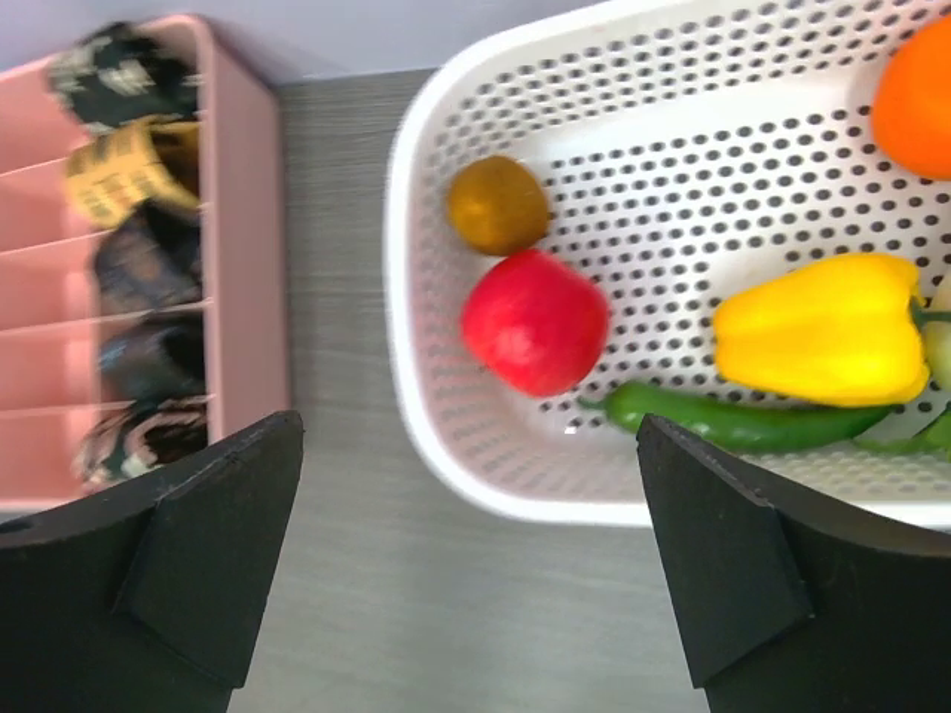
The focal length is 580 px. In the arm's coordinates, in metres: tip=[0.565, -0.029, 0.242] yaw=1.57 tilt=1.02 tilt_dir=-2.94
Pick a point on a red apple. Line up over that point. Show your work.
Red apple: pixel (535, 321)
Going straight down, the gripper lands at: (579, 423)
Error right in the picture: about -0.010 m
Error up in the picture: about 0.049 m
Picture right, in the arm's axes = (cos(yaw), sin(yaw)) = (cos(1.57), sin(1.57)) = (0.001, 1.000)
Picture up, in the arm's axes = (-sin(yaw), cos(yaw)) = (-1.000, 0.001)
Move = error right * picture right + error up * picture up = -0.010 * (0.001, 1.000) + 0.049 * (-1.000, 0.001) = (-0.049, -0.010) m
Target = tip + move = (0.565, -0.029) + (-0.049, -0.010) = (0.516, -0.039) m
Distance to move = sqrt((-0.049)^2 + (-0.010)^2) = 0.050 m
Lined up before moving (within 0.02 m)? 0.050 >= 0.02, so no
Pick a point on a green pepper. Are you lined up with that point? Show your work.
Green pepper: pixel (728, 421)
Going straight down, the gripper lands at: (579, 423)
Error right in the picture: about 0.081 m
Error up in the picture: about 0.002 m
Picture right, in the arm's axes = (cos(yaw), sin(yaw)) = (cos(1.57), sin(1.57)) = (0.001, 1.000)
Picture up, in the arm's axes = (-sin(yaw), cos(yaw)) = (-1.000, 0.001)
Move = error right * picture right + error up * picture up = 0.081 * (0.001, 1.000) + 0.002 * (-1.000, 0.001) = (-0.002, 0.081) m
Target = tip + move = (0.565, -0.029) + (-0.002, 0.081) = (0.563, 0.052) m
Distance to move = sqrt((-0.002)^2 + 0.081^2) = 0.081 m
Lined up (within 0.02 m)? 0.081 >= 0.02, so no
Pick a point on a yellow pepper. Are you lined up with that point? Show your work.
Yellow pepper: pixel (825, 331)
Going straight down, the gripper lands at: (579, 423)
Error right in the picture: about 0.117 m
Error up in the picture: about 0.041 m
Picture right, in the arm's axes = (cos(yaw), sin(yaw)) = (cos(1.57), sin(1.57)) = (0.001, 1.000)
Picture up, in the arm's axes = (-sin(yaw), cos(yaw)) = (-1.000, 0.001)
Move = error right * picture right + error up * picture up = 0.117 * (0.001, 1.000) + 0.041 * (-1.000, 0.001) = (-0.041, 0.117) m
Target = tip + move = (0.565, -0.029) + (-0.041, 0.117) = (0.524, 0.088) m
Distance to move = sqrt((-0.041)^2 + 0.117^2) = 0.124 m
Lined up (within 0.02 m)? 0.124 >= 0.02, so no
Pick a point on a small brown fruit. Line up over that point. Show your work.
Small brown fruit: pixel (501, 202)
Going straight down, the gripper lands at: (579, 423)
Error right in the picture: about -0.030 m
Error up in the picture: about 0.115 m
Picture right, in the arm's axes = (cos(yaw), sin(yaw)) = (cos(1.57), sin(1.57)) = (0.001, 1.000)
Picture up, in the arm's axes = (-sin(yaw), cos(yaw)) = (-1.000, 0.001)
Move = error right * picture right + error up * picture up = -0.030 * (0.001, 1.000) + 0.115 * (-1.000, 0.001) = (-0.115, -0.030) m
Target = tip + move = (0.565, -0.029) + (-0.115, -0.030) = (0.450, -0.059) m
Distance to move = sqrt((-0.115)^2 + (-0.030)^2) = 0.119 m
Lined up before moving (within 0.02 m)? 0.119 >= 0.02, so no
